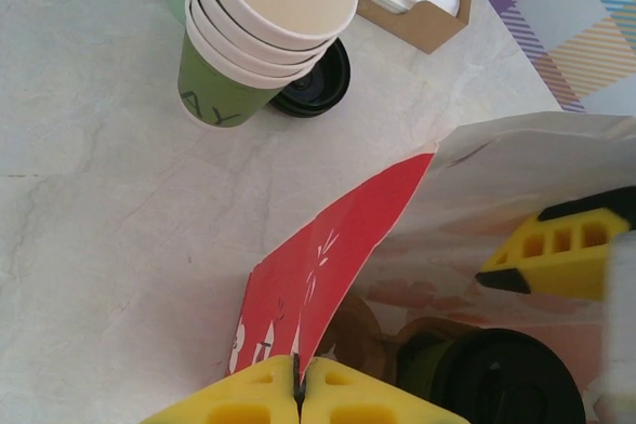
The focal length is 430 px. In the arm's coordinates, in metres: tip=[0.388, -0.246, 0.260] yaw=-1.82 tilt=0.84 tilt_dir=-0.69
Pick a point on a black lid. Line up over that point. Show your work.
Black lid: pixel (319, 90)
Going straight down, the gripper lands at: (154, 357)
Gap right in the image ≈ 0.124 m
Gap up in the image ≈ 0.234 m
Image right, in the arm's axes = (cos(yaw), sin(yaw)) = (cos(-1.82), sin(-1.82)) = (-0.247, -0.969)
Image up, in the arm's axes = (-sin(yaw), cos(yaw)) = (0.969, -0.247)
Move = gap right × image right + gap up × image up = 0.124 × (-0.247, -0.969) + 0.234 × (0.969, -0.247) = (0.196, -0.178) m
Target = tip + move = (0.388, -0.246) + (0.196, -0.178) = (0.584, -0.424) m
Distance to move = √(0.196² + (-0.178)²) = 0.265 m
Lined up before the move (within 0.02 m)? 0.265 ≥ 0.02, so no
